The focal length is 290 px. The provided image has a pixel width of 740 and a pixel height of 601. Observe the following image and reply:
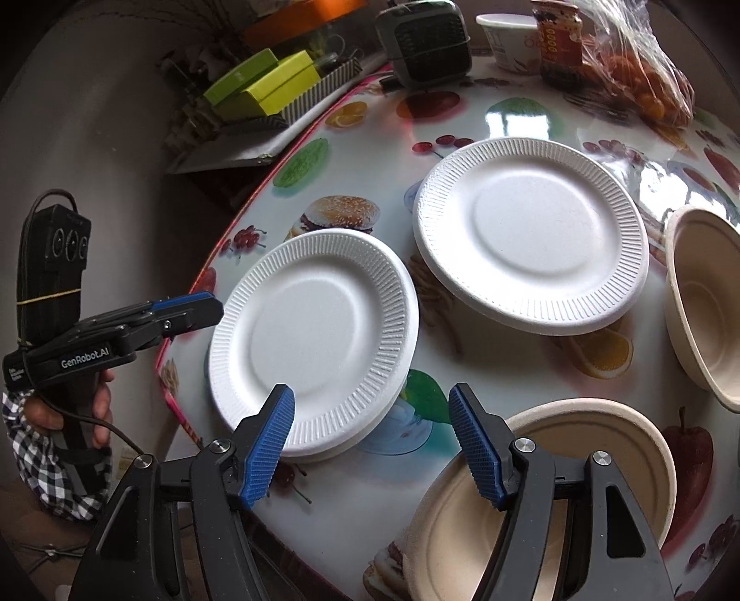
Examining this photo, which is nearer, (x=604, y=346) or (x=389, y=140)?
(x=604, y=346)

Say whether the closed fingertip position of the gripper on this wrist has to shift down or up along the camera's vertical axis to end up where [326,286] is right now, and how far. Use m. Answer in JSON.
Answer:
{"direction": "up", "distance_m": 0.057}

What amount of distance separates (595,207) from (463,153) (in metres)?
0.116

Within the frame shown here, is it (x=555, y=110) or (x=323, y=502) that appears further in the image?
(x=555, y=110)

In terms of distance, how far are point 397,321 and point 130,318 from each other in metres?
0.161

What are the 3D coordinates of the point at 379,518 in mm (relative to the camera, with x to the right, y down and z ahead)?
(6, 123, 140)

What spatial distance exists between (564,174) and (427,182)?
0.382 ft

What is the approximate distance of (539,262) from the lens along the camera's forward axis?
0.514 ft

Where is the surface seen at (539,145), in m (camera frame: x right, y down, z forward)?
(0.143, -0.142, 0.177)

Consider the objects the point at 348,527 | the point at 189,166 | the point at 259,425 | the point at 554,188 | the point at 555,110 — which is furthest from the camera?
the point at 189,166

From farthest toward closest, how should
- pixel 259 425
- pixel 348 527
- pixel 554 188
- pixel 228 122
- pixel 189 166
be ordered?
pixel 189 166 → pixel 228 122 → pixel 554 188 → pixel 348 527 → pixel 259 425

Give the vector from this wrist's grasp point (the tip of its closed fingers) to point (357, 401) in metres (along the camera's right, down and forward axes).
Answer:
(-0.008, 0.013, 0.027)

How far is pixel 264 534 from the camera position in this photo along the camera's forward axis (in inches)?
6.28

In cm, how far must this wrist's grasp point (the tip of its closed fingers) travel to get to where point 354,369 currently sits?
4.9

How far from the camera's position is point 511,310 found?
0.463 ft

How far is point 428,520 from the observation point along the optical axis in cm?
9.3

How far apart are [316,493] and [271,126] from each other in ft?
1.865

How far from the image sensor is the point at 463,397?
10.1 centimetres

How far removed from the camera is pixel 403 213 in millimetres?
222

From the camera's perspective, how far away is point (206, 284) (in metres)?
0.301

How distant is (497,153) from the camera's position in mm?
192

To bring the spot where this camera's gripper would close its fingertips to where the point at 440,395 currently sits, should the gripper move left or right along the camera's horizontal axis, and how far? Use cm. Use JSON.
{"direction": "right", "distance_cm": 4.0}

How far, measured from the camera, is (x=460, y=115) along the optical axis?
0.249 m

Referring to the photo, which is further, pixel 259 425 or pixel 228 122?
pixel 228 122

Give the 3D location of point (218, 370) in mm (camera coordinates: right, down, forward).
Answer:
(-123, 46, 207)

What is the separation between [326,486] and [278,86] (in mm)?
588

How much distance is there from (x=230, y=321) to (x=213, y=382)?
0.055 metres
